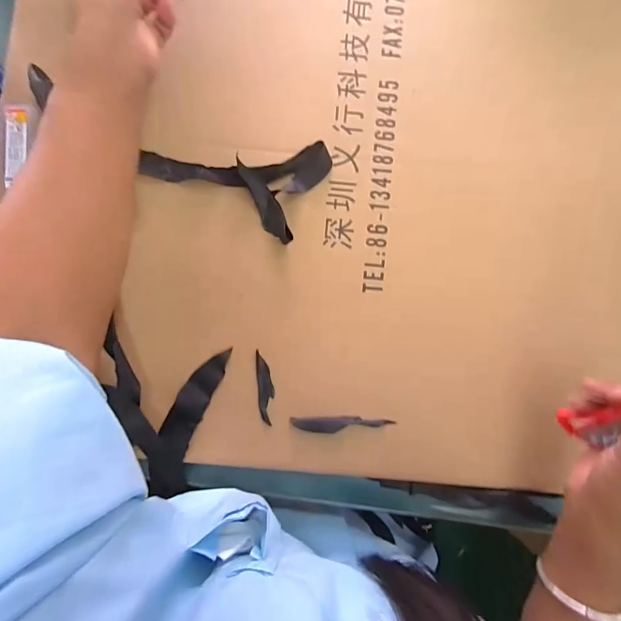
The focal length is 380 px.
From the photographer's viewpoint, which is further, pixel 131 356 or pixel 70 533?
pixel 131 356

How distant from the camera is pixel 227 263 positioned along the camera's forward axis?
35.1 cm

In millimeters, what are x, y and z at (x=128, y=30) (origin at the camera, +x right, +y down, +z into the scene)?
(-125, -193, 260)

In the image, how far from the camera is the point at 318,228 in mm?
362

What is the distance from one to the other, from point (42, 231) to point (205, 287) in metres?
0.138

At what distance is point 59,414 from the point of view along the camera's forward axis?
18.5 centimetres

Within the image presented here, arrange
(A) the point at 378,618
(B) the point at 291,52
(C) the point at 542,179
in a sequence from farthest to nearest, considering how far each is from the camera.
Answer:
(C) the point at 542,179, (B) the point at 291,52, (A) the point at 378,618

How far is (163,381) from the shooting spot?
1.127ft

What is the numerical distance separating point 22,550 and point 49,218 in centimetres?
17.8

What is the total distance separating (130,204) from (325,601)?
289mm

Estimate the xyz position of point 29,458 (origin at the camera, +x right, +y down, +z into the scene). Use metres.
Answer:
(-0.125, 0.066, 0.168)

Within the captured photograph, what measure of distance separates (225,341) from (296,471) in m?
0.137

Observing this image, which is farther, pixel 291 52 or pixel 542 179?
pixel 542 179

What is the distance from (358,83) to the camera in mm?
374

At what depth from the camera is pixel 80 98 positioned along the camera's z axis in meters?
0.242

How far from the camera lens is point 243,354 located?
351mm

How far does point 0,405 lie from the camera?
17.4cm

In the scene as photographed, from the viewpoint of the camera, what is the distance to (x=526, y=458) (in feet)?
1.196

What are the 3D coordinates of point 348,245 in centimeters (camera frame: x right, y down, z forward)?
(3.6, -6.2, 36.3)

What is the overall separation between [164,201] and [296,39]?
21.2 cm

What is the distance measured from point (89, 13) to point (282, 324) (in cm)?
26.0

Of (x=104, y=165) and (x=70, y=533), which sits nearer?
(x=70, y=533)

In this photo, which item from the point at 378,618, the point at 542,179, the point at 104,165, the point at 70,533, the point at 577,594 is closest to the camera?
the point at 70,533
